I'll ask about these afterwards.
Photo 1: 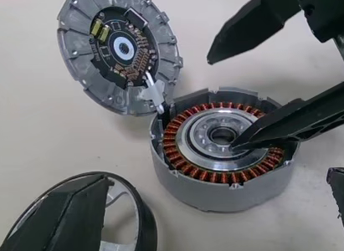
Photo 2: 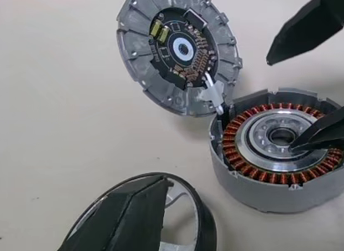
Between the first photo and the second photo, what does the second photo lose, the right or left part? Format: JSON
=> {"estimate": "right"}
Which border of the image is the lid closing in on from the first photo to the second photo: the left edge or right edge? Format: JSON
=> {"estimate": "right edge"}
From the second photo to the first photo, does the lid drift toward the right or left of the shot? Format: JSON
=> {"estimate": "left"}
